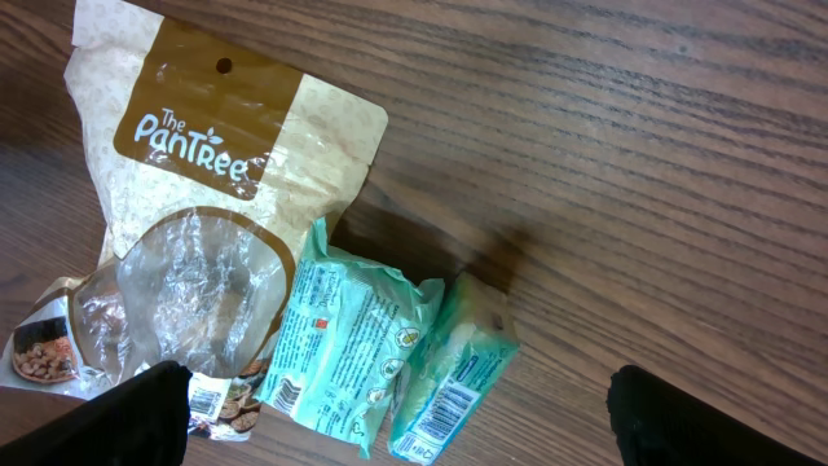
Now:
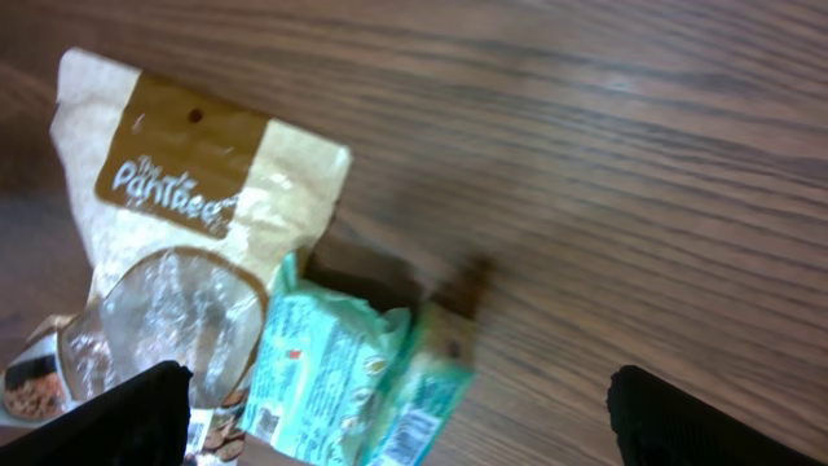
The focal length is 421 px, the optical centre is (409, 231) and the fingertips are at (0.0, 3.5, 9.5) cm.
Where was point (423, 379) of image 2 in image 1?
[465, 351]
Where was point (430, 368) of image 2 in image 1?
[473, 339]
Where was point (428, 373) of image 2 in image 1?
[471, 345]
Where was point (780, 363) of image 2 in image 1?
[826, 346]
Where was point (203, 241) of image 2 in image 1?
[229, 201]
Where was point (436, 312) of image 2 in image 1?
[472, 284]
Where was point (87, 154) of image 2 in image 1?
[105, 103]
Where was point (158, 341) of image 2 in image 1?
[178, 305]
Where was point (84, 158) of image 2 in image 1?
[102, 107]
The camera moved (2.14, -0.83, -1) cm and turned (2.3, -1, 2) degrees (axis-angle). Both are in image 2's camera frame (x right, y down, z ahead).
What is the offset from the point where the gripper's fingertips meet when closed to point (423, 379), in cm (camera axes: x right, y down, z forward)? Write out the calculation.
Same point in image 1: (465, 351)
Lens distortion: small
Corrected for the turn = (465, 351) rotated by (-2.3, 1, -2) degrees = (478, 368)
Disparity in x = 478 - 423 = 55 px
Pixels from centre = 478 - 409 = 69 px
Depth = (focal length · move right - pixels from centre · move ahead) / disparity = (421 · 2.14 - 69 · (-1)) / 55 = (900.94 - (-69)) / 55 = 969.94 / 55 = 17.6 cm
Right of the camera = (x - centre x) · depth / focal length = (423 - 409) · 17.6 / 421 = 0.6 cm
Down from the camera = (y - centre y) · depth / focal length = (379 - 231) · 17.6 / 421 = 6.2 cm
From the fingertips = (right, down, depth) - fingertips = (0.6, 6.2, 17.6) - (0.0, 3.5, 9.5) = (0.6, 2.7, 8.1) cm
Is that point where the fingertips would close? no
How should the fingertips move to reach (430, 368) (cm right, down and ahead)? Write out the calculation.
Same point in image 1: (473, 339)
Lens distortion: small
Corrected for the turn = (473, 339) rotated by (-2.3, 1, -2) degrees = (485, 355)
Disparity in x = 485 - 430 = 55 px
Pixels from centre = 485 - 409 = 76 px
Depth = (focal length · move right - pixels from centre · move ahead) / disparity = (421 · 2.14 - 76 · (-1)) / 55 = (900.94 - (-76)) / 55 = 976.94 / 55 = 17.8 cm
Right of the camera = (x - centre x) · depth / focal length = (430 - 409) · 17.8 / 421 = 0.9 cm
Down from the camera = (y - centre y) · depth / focal length = (368 - 231) · 17.8 / 421 = 5.8 cm
From the fingertips = (right, down, depth) - fingertips = (0.9, 5.8, 17.8) - (0.0, 3.5, 9.5) = (0.9, 2.3, 8.3) cm
Is that point where the fingertips would close? no
